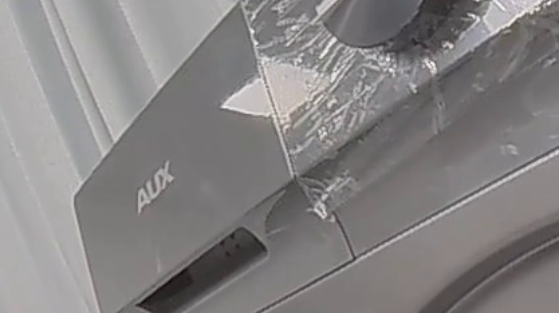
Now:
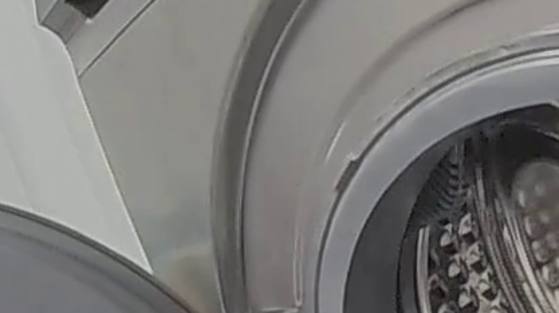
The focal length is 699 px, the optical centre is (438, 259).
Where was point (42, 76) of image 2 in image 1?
[45, 294]
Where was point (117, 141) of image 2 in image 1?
out of view
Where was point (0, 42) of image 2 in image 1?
out of view
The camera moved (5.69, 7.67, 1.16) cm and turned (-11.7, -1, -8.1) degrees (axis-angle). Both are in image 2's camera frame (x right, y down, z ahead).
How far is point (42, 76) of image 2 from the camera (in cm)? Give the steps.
Match in image 1: (45, 294)
Lens distortion: too large to triangulate
Depth by eye ≈ 146.8 cm
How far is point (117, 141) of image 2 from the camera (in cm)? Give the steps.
Match in image 1: out of view, so can't triangulate
Depth by eye ≈ 40.3 cm
